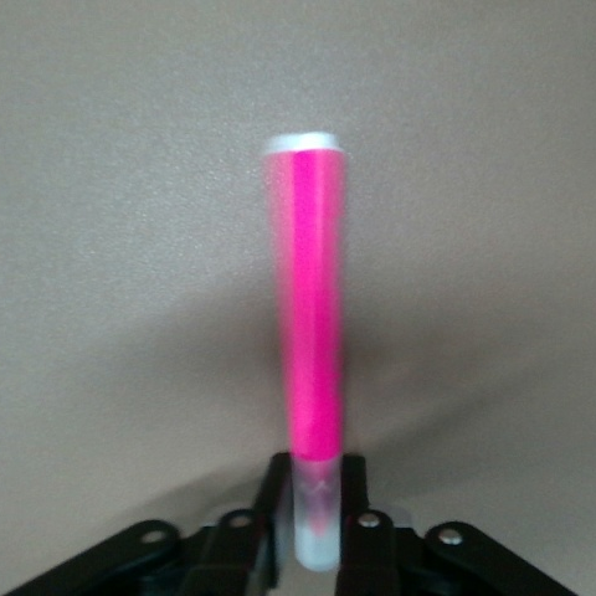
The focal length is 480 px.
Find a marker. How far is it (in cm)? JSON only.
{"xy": [303, 162], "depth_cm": 13.1}
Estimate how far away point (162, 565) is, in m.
0.106
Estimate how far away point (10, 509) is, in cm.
13.8
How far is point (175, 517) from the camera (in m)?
0.143
